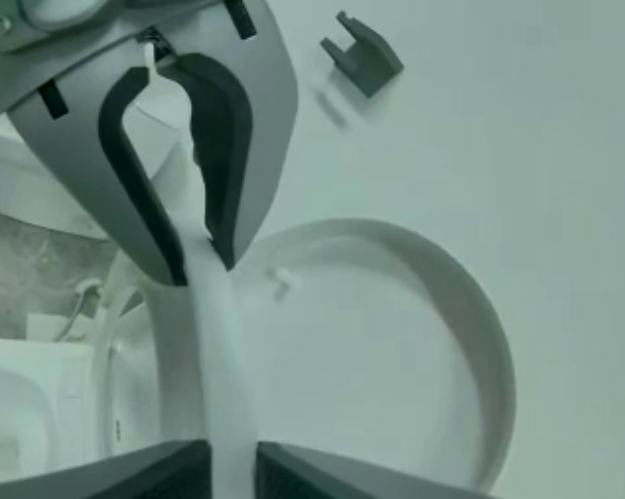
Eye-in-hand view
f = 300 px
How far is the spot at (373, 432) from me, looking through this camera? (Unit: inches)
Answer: 8.8 in.
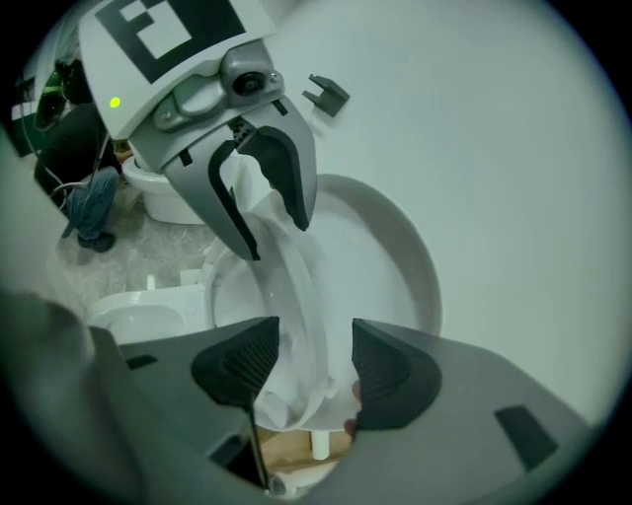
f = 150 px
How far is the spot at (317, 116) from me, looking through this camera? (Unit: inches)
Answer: 19.0 in.
